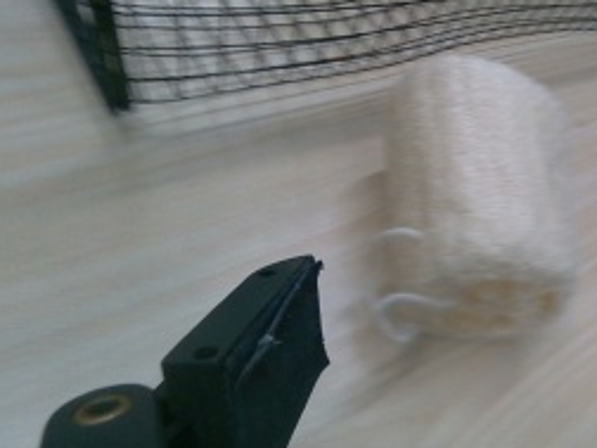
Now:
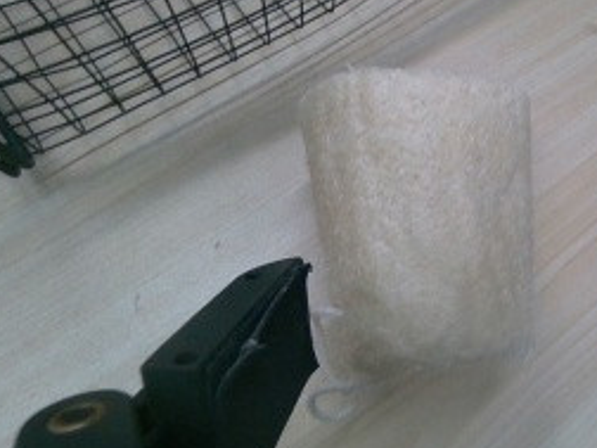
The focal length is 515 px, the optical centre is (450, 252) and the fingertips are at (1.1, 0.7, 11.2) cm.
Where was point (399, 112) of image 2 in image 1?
[491, 82]
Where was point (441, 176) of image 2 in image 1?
[519, 131]
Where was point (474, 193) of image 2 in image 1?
[541, 150]
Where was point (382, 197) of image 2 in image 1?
[473, 139]
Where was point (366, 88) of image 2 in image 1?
[466, 64]
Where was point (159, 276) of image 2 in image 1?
[215, 225]
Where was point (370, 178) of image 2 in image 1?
[465, 124]
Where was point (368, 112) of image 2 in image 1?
[467, 79]
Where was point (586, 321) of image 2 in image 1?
[593, 330]
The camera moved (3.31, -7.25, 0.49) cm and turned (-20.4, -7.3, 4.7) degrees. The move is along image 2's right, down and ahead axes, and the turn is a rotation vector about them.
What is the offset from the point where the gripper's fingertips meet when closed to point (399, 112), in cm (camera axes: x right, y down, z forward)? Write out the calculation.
Match in image 1: (491, 82)
Lens distortion: small
With the camera's turn undone = (491, 82) rotated by (20.4, 7.3, -4.7) degrees = (549, -173)
Shift in y = -173 - 112 = -285 px
Pixels from centre = -173 - 252 = -425 px
Depth = (focal length × move down - pixels from centre × move ahead) / shift = (515 × (-7.25) - (-425) × 0.49) / (-285) = (-3733.75 - (-208.25)) / (-285) = -3525.5 / (-285) = 12.4 cm
Right of the camera = (x - centre x) × depth / focal length = (399 - 450) × 12.4 / 515 = -1.2 cm
Down from the camera = (y - centre y) × depth / focal length = (112 - 252) × 12.4 / 515 = -3.4 cm
From the fingertips = (right, down, depth) - fingertips = (-1.2, -3.4, 12.4) - (1.1, 0.7, 11.2) = (-2.3, -4.1, 1.2) cm
Between the fingers? no
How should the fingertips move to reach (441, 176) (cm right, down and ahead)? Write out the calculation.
Match in image 1: (519, 131)
Lens distortion: small
With the camera's turn undone = (519, 131) rotated by (20.4, 7.3, -4.7) degrees = (585, -107)
Shift in y = -107 - 176 = -283 px
Pixels from centre = -107 - 252 = -359 px
Depth = (focal length × move down - pixels from centre × move ahead) / shift = (515 × (-7.25) - (-359) × 0.49) / (-283) = (-3733.75 - (-175.91)) / (-283) = -3557.84 / (-283) = 12.6 cm
Right of the camera = (x - centre x) × depth / focal length = (441 - 450) × 12.6 / 515 = -0.2 cm
Down from the camera = (y - centre y) × depth / focal length = (176 - 252) × 12.6 / 515 = -1.9 cm
From the fingertips = (right, down, depth) - fingertips = (-0.2, -1.9, 12.6) - (1.1, 0.7, 11.2) = (-1.3, -2.6, 1.4) cm
Between the fingers? no
